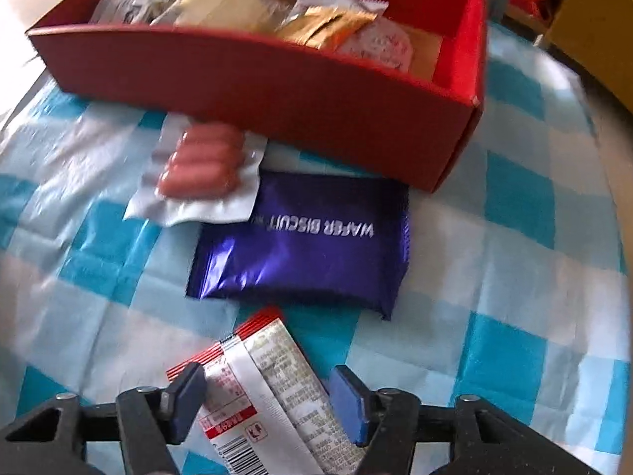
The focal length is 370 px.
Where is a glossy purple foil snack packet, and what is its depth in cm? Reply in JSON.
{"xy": [319, 238], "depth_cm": 17.1}
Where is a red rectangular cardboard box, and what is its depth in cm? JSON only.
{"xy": [393, 123], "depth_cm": 14.6}
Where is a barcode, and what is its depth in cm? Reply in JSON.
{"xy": [239, 453], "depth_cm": 15.5}
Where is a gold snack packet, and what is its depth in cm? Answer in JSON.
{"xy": [322, 27], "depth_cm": 18.1}
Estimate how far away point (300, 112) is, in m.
0.167
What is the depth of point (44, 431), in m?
0.073
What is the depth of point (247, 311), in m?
0.177
